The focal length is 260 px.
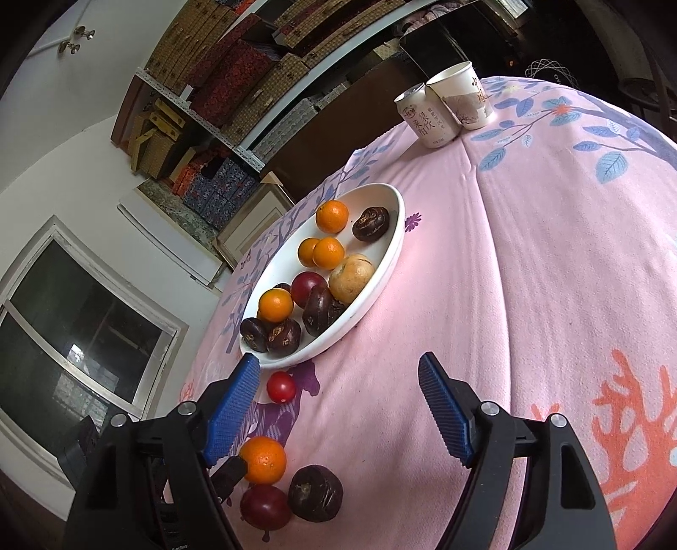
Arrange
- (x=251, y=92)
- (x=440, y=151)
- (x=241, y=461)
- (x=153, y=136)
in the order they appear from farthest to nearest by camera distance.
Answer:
(x=153, y=136)
(x=251, y=92)
(x=440, y=151)
(x=241, y=461)

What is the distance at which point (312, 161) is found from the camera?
1.113 metres

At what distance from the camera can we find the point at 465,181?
226 mm

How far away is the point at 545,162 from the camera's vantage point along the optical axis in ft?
0.489

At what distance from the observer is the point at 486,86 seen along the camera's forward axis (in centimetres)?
29.8

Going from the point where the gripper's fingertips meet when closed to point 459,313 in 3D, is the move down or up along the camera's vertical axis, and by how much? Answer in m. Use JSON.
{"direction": "up", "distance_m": 0.020}

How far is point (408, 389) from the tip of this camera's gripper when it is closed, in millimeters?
56

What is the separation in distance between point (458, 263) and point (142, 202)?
174.9 centimetres

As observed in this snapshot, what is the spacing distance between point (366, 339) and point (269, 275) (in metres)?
0.229

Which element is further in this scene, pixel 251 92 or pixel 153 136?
pixel 153 136

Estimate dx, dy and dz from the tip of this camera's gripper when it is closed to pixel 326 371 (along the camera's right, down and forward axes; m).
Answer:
(-0.014, 0.036, 0.090)

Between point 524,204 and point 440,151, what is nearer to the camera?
point 524,204

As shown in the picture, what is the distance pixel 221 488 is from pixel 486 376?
181mm

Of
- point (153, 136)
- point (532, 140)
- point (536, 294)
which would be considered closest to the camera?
point (536, 294)

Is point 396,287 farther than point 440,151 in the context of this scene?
No

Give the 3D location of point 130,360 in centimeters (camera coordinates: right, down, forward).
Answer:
(-132.4, 45.1, 120.0)

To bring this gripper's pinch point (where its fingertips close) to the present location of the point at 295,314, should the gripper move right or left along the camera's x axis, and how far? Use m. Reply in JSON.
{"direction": "left", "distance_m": 0.052}

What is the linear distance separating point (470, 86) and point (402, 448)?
371 millimetres

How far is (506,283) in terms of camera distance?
14.0 centimetres

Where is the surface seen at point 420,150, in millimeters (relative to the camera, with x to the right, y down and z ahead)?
(122, -210, 344)

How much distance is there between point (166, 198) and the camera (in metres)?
1.360

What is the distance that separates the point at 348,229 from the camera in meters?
0.338

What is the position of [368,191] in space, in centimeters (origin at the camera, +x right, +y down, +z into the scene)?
(3.6, -12.2, 31.2)

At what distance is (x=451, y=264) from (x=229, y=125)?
4.229 feet

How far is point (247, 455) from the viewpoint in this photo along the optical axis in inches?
6.53

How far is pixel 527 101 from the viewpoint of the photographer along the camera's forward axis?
197mm

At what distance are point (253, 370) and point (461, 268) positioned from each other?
6.03 inches
